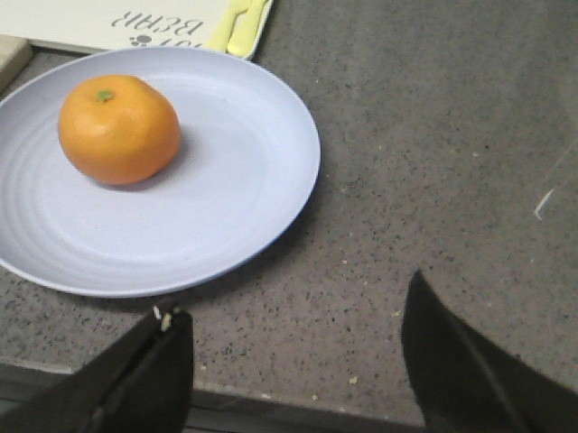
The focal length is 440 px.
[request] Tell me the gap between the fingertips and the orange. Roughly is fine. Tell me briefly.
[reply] 200 mm, roughly.
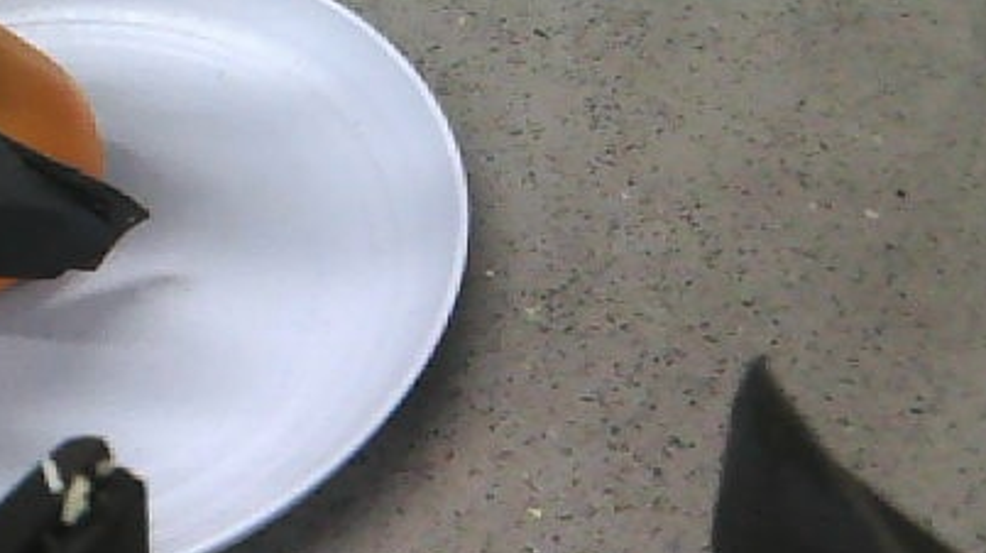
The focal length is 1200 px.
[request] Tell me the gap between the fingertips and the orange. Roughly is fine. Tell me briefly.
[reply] 213 mm, roughly.
